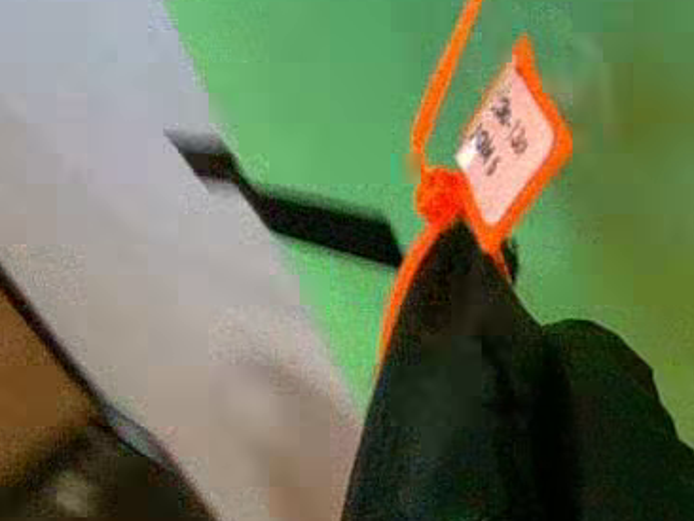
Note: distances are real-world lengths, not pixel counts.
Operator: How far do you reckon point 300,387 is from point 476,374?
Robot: Approx. 23.3 cm.
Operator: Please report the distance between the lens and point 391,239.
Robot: Approx. 17.7 cm.
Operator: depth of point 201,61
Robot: Approx. 18.6 cm.
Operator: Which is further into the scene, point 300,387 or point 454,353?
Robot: Point 300,387.
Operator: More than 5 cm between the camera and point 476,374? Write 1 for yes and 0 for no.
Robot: 1
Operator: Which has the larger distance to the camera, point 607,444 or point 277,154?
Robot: Point 277,154.
